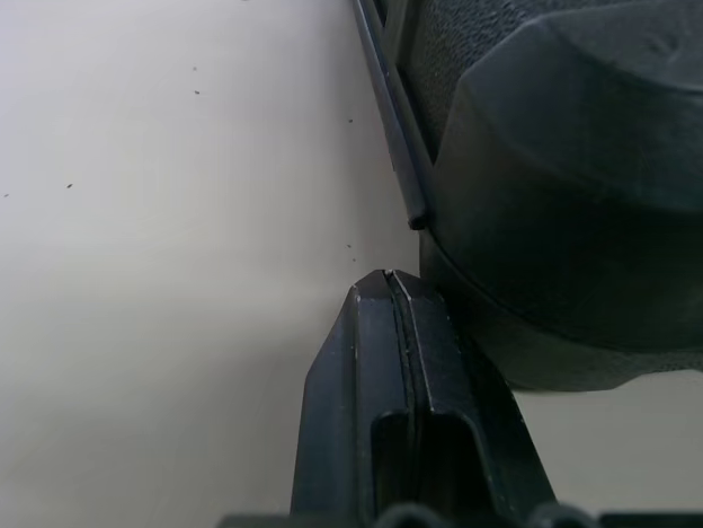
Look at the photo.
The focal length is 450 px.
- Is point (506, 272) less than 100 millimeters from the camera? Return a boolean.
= true
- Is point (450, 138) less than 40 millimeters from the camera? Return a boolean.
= false
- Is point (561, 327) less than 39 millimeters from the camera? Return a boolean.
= false
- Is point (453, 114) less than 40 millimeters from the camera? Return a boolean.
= false
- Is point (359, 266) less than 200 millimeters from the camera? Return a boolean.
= true
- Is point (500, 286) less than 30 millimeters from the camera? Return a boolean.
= false
